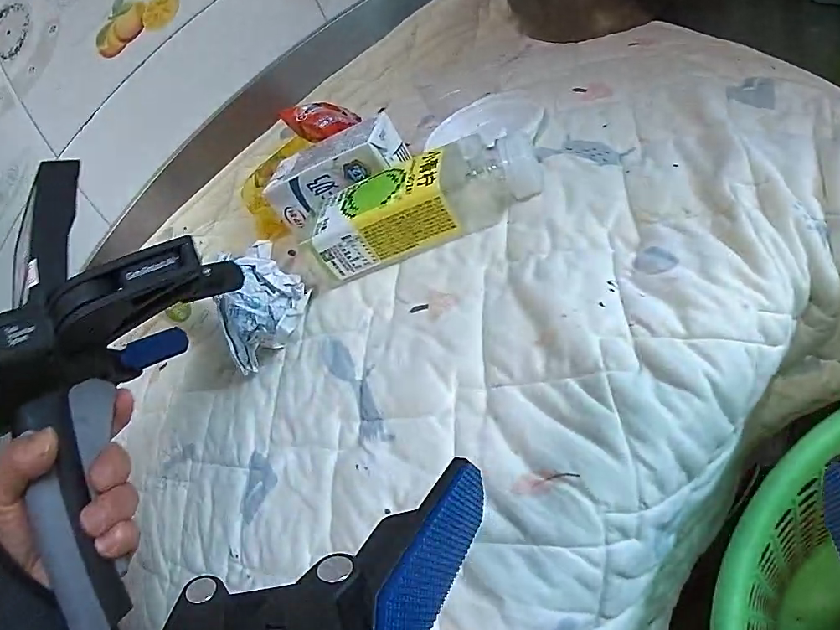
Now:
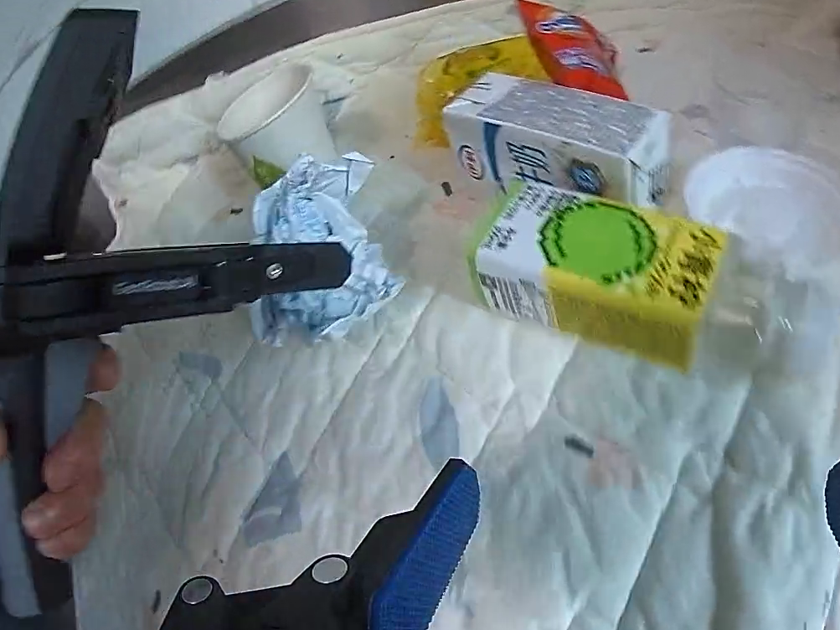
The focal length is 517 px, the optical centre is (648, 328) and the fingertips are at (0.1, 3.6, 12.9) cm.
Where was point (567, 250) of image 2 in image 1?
[357, 206]
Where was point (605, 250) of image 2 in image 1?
[377, 192]
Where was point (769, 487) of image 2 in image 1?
[540, 253]
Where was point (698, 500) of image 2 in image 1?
[501, 288]
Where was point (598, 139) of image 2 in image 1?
[350, 145]
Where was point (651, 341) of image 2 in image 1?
[431, 226]
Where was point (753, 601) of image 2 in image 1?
[554, 307]
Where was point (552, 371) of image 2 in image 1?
[390, 287]
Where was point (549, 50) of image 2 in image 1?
[309, 128]
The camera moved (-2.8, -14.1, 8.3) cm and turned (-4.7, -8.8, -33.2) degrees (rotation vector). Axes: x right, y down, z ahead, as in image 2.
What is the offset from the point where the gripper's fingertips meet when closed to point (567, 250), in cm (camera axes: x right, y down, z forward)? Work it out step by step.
Match in image 1: (357, 206)
Lens distortion: too large to triangulate
Depth by eye: about 20.3 cm
Right of the camera = (x - centre x) * depth / focal length = (567 - 648) * 20.3 / 517 = -3.2 cm
Down from the camera = (y - centre y) * depth / focal length = (250 - 328) * 20.3 / 517 = -3.1 cm
From the fingertips = (right, down, depth) - fingertips = (-3.2, -3.1, 20.3) - (0.1, 3.6, 12.9) = (-3.3, -6.7, 7.4) cm
Between the fingers? no
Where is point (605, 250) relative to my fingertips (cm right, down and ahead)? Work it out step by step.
Match in image 1: (377, 192)
Lens distortion: too large to triangulate
Depth by eye: about 20.3 cm
Right of the camera = (x - centre x) * depth / focal length = (605 - 648) * 20.3 / 517 = -1.7 cm
Down from the camera = (y - centre y) * depth / focal length = (250 - 328) * 20.3 / 517 = -3.1 cm
From the fingertips = (right, down, depth) - fingertips = (-1.7, -3.1, 20.3) - (0.1, 3.6, 12.9) = (-1.8, -6.7, 7.4) cm
Between the fingers? no
